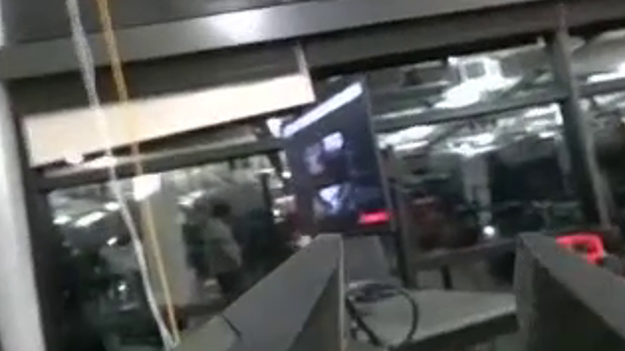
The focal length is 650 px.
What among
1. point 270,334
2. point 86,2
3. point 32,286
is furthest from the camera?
point 32,286

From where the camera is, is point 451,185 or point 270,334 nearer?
point 270,334

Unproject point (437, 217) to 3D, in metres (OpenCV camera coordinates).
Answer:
(0.609, 0.199, 3.075)

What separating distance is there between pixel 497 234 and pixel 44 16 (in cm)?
230.6

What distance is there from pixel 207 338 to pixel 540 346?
0.160 ft

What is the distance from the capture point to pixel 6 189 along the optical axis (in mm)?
3109

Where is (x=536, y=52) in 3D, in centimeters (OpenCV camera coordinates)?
(108.5, -59.4, 299.6)

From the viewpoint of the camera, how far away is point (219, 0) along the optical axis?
293.7 cm

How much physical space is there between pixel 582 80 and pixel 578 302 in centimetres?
321.1

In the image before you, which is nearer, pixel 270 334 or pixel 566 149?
pixel 270 334

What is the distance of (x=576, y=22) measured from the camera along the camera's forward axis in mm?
2893

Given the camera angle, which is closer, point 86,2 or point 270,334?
point 270,334

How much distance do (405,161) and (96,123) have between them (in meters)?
1.447

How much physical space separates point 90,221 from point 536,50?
2.288m

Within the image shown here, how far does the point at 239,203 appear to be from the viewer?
10.280 ft

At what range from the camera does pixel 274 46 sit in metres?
2.969

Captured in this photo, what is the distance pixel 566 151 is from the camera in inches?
119.09

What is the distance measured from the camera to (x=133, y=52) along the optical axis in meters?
2.942

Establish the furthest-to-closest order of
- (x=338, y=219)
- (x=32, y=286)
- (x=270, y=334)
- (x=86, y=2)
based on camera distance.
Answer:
(x=32, y=286) → (x=86, y=2) → (x=338, y=219) → (x=270, y=334)

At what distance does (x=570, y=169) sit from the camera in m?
3.028

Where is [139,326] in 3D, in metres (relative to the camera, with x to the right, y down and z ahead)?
(-0.809, 0.714, 3.188)

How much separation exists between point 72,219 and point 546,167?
2287mm

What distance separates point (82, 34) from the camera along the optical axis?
9.676 feet
